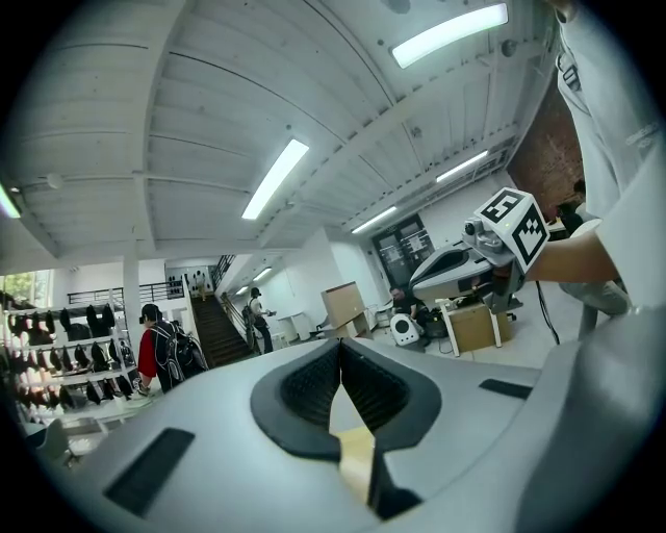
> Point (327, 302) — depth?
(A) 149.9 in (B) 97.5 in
B
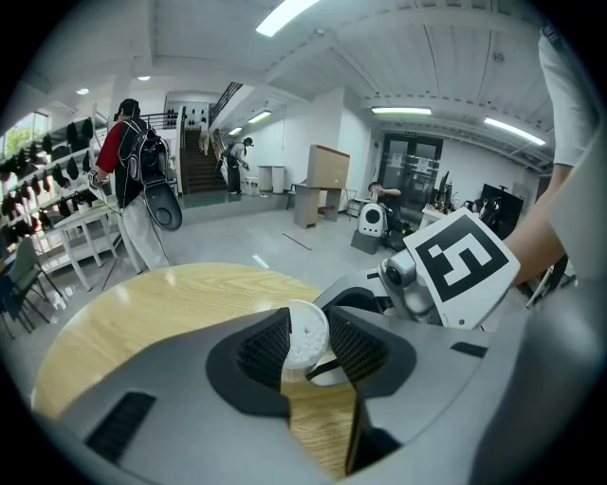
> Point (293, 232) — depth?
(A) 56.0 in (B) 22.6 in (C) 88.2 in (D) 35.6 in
C
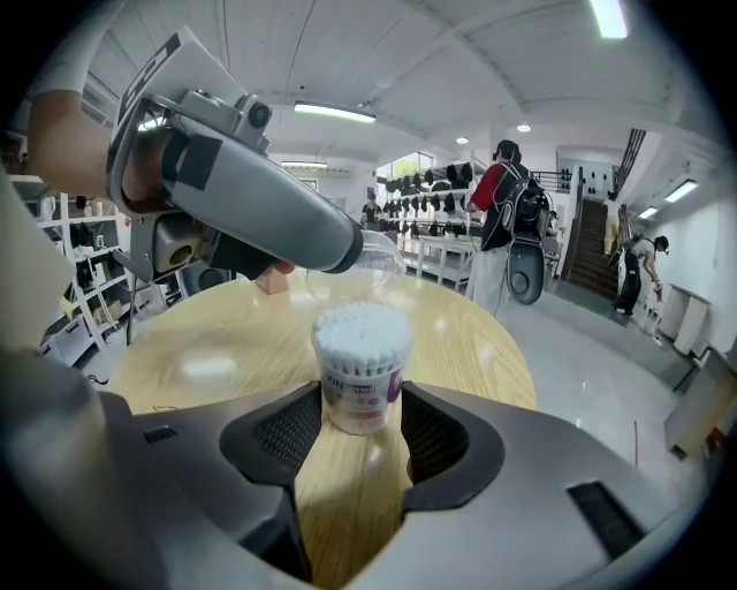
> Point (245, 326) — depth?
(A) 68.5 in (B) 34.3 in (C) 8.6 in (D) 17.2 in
C
